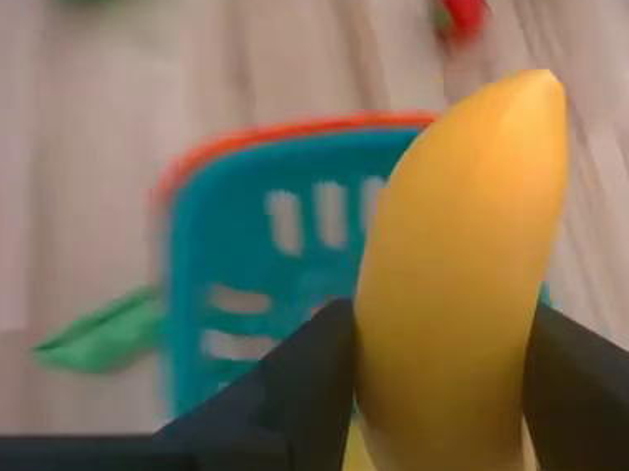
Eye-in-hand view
Which is closer: point (x=100, y=58), point (x=348, y=133)? point (x=348, y=133)
Which is closer: point (x=555, y=455), point (x=282, y=286)? point (x=555, y=455)
Which is closer: point (x=247, y=142), point (x=454, y=328)? point (x=454, y=328)
Is point (x=550, y=301) less than 200 millimeters out from the lens? Write 1 for yes and 0 for no. 0
I want to know how far point (x=555, y=455) is from point (x=348, y=133). No need to be exact. ~212 millimeters
Estimate the true distance between point (x=454, y=328) and point (x=550, y=301). No need to be exact. ~274 millimeters
